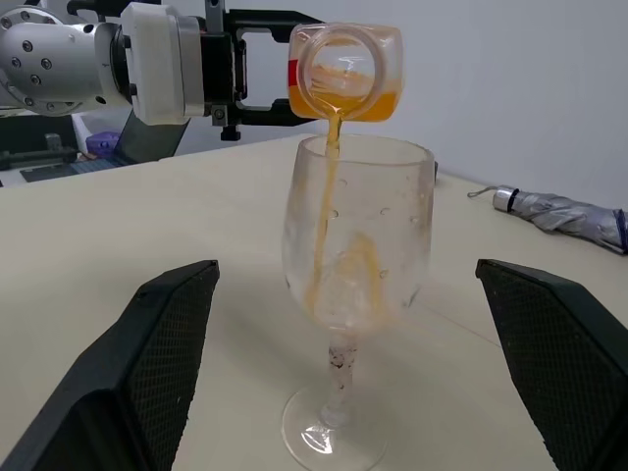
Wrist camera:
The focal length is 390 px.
Question: What's the range from the camera to the spot at pixel (532,324)? Tell me briefly.
Answer: Close to 0.079 metres.

Question: How far away from the viewer does the spot at pixel (508,284) sit? Tell me briefly.
Answer: Estimated at 0.088 metres.

Question: closest to cam between the spot at pixel (569,244) and the spot at pixel (396,456)? Tell me briefly.
Answer: The spot at pixel (396,456), it seems.

Question: Which is closer: the spot at pixel (579,362), the spot at pixel (351,312)? Tell me briefly.
Answer: the spot at pixel (579,362)

Question: If I drew a straight line from the spot at pixel (369,276) to the spot at pixel (532,324), how long would it be? Tell me briefly.
Answer: Estimated: 0.094 metres.

Question: How long would a straight line from the spot at pixel (396,456) to the spot at pixel (569,244) be? Tell me briefly.
Answer: Close to 0.387 metres.

Question: Give the depth of the spot at pixel (369,276) relative to the camera. Tell me briefly.
Answer: Close to 0.171 metres.

